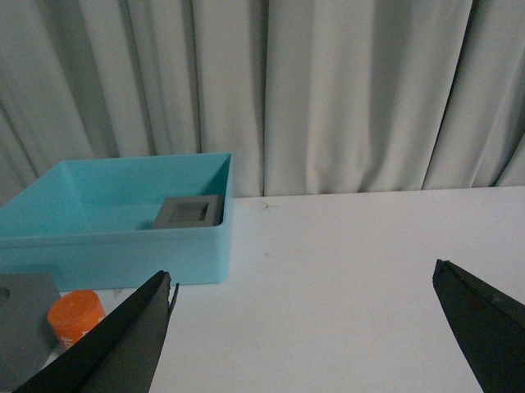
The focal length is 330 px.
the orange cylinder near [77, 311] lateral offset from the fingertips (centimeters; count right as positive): -19.0
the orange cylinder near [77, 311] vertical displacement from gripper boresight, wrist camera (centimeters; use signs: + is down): 18.3
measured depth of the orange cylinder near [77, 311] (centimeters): 31.7
